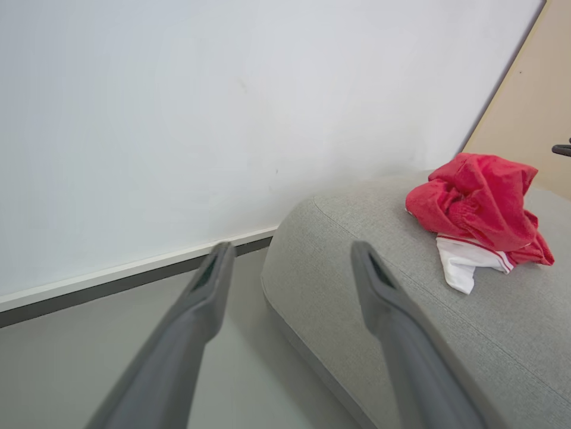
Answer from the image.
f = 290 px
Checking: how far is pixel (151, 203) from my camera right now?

56.0 cm

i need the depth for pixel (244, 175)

67.8 cm

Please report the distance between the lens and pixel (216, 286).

8.3 cm

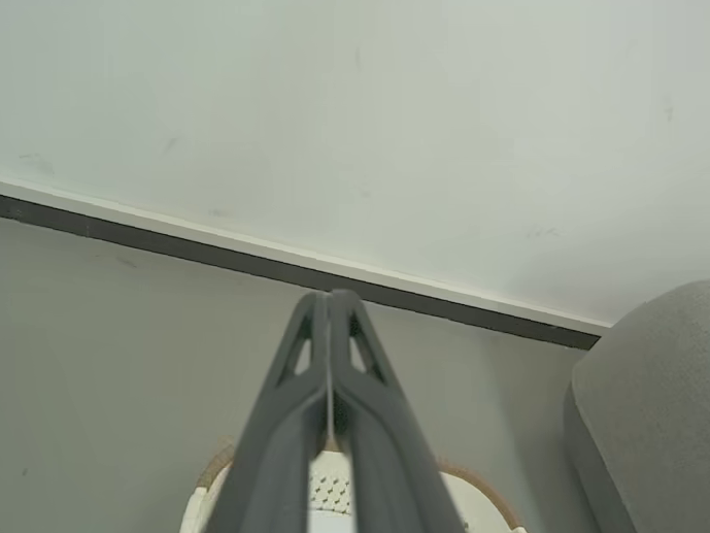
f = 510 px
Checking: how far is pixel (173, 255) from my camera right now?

77.4 cm

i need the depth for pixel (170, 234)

74.3 cm

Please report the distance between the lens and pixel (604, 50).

64.2 cm

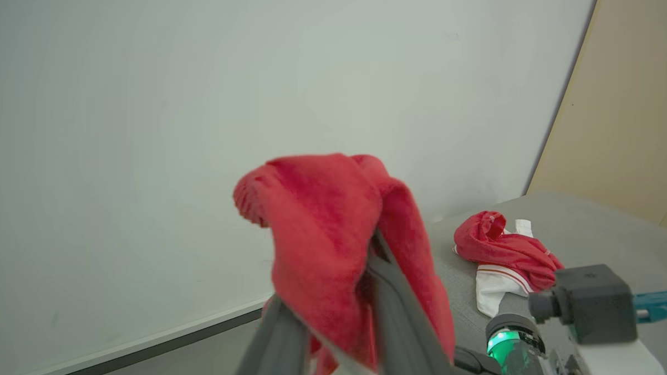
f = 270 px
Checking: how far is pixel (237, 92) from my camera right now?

56.5 cm

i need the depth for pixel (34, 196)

43.2 cm

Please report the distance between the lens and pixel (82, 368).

54.3 cm

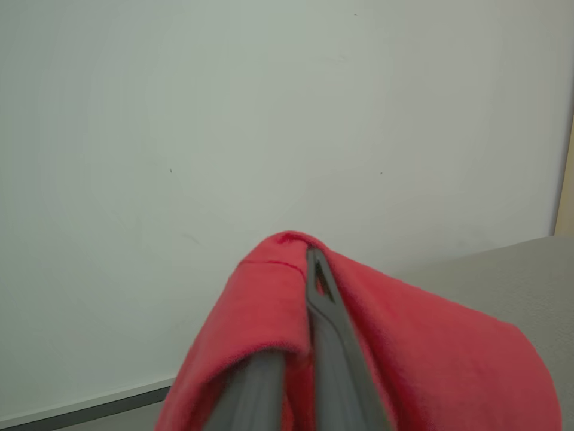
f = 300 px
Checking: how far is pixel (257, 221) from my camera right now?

74.7 cm

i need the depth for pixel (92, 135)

62.2 cm

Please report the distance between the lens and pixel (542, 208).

103.8 cm

